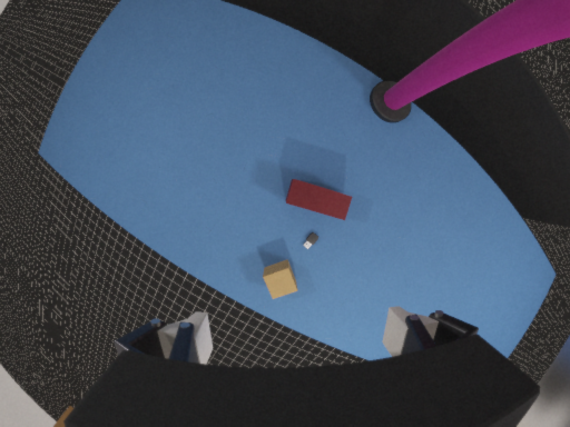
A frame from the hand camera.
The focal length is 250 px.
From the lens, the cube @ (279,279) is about 431 millimeters away.
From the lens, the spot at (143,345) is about 81 millimeters away.
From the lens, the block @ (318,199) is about 404 millimeters away.
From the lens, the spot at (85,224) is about 1099 millimeters away.
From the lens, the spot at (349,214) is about 469 millimeters away.
